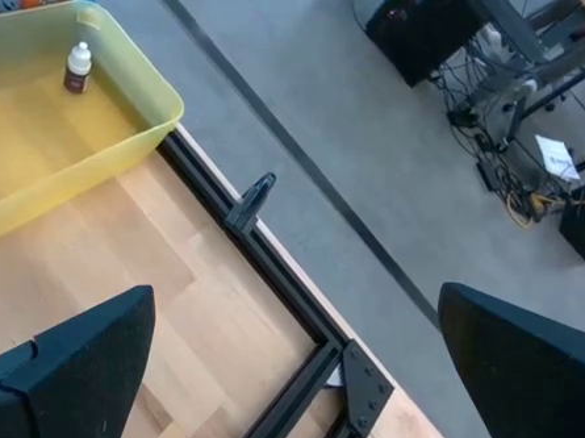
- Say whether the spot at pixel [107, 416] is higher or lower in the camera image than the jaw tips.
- Lower.
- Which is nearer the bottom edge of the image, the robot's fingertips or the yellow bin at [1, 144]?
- The robot's fingertips.
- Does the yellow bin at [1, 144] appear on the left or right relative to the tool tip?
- Left.
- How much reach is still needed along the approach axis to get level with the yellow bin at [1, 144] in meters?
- 0.23m.
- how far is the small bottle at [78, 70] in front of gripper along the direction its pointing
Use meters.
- 0.28m.
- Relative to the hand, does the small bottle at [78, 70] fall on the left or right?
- Left.
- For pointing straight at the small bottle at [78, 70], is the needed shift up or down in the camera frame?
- Up.
